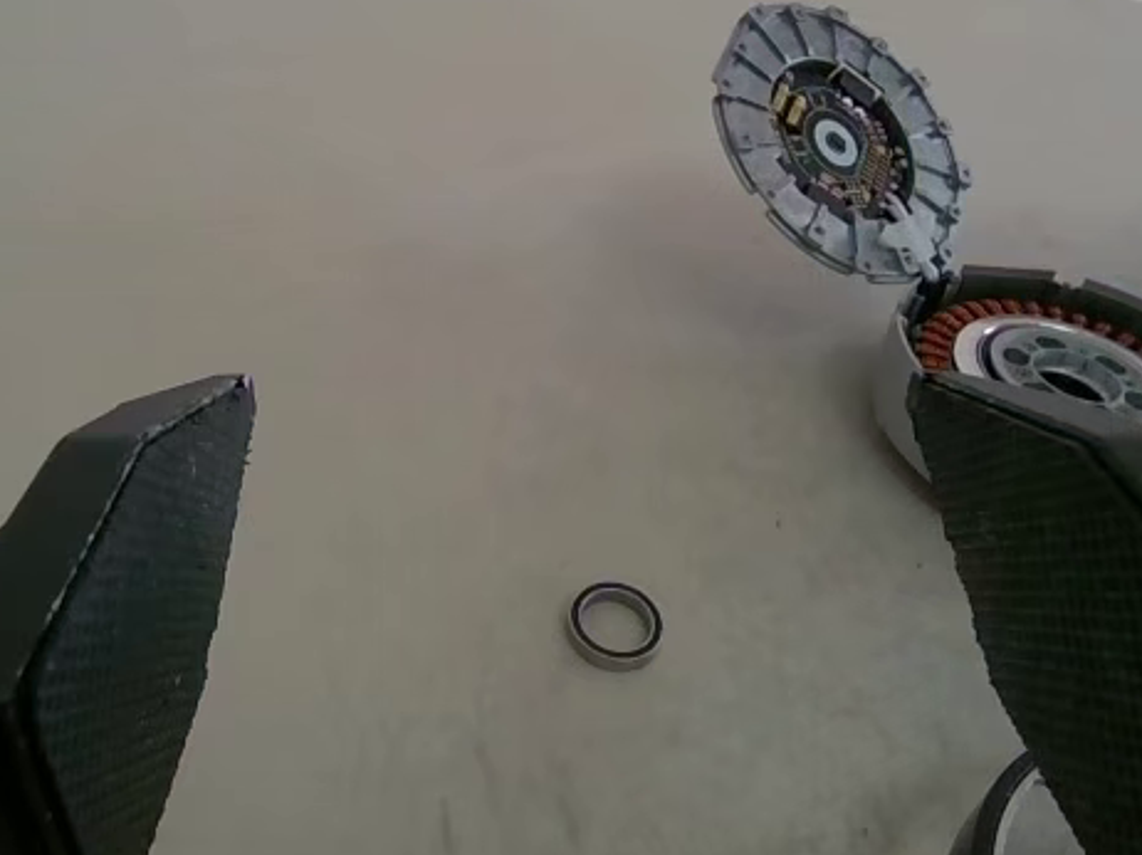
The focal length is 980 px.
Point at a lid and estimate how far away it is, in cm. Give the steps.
Position in the image: (831, 129)
Opposite edges: (725, 50), (954, 236)
Apparent size = sqrt((954 - 725)^2 + (236 - 50)^2) = 295 px
Physical size: about 8.7 cm
Depth = focal length * physical size / apparent size = 980 * 8.7 / 295 = 28.9 cm
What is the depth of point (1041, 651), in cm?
8.0
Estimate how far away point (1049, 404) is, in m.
0.084
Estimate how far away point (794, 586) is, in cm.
21.7
